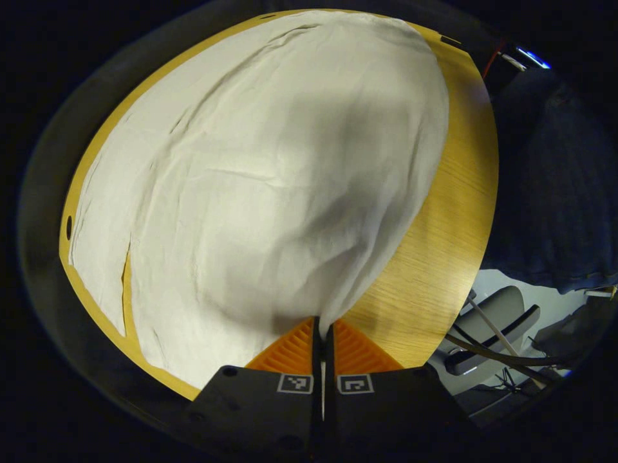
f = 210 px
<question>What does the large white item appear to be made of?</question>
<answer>It appears to be made of fabric.</answer>
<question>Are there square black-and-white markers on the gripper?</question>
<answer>Yes, there are.</answer>
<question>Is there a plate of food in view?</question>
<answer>No, there is not.</answer>
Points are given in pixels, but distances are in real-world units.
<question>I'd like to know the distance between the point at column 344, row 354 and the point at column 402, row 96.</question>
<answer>About 9 inches</answer>
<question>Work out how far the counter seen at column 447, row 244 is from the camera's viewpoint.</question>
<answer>About 5 inches</answer>
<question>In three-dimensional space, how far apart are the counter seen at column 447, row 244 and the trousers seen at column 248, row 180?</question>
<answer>About 6 inches</answer>
